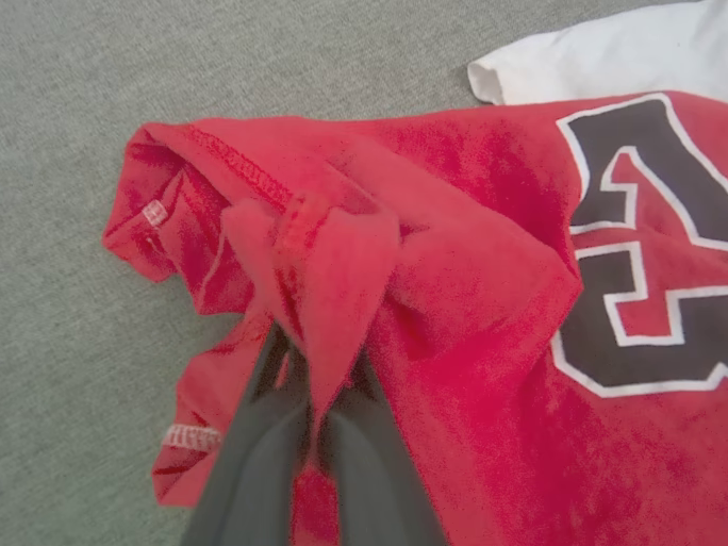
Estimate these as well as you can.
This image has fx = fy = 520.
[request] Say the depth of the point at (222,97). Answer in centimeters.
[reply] 18.9 cm
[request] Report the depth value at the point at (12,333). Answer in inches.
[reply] 6.2 in
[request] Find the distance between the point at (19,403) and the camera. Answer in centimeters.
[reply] 15.3 cm
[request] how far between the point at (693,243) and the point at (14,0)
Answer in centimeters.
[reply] 27.3 cm
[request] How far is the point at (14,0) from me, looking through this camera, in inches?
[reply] 7.9 in
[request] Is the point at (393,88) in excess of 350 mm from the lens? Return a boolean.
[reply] false
